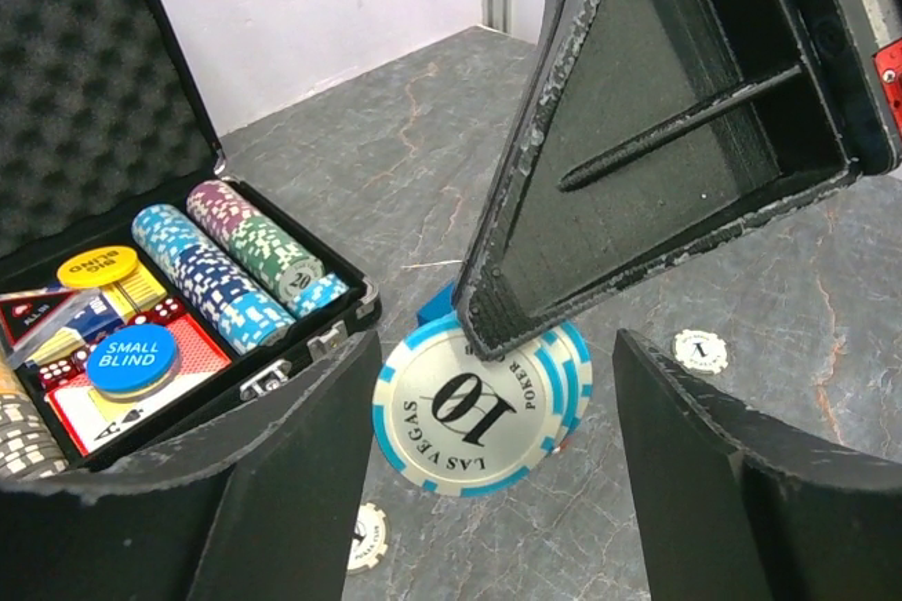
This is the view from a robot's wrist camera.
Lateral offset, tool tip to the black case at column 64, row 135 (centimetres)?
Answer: 31.4 to the left
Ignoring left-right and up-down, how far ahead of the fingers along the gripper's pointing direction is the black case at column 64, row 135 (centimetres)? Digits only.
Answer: 26.7
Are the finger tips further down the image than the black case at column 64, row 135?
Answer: yes
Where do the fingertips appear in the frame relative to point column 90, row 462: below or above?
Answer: above
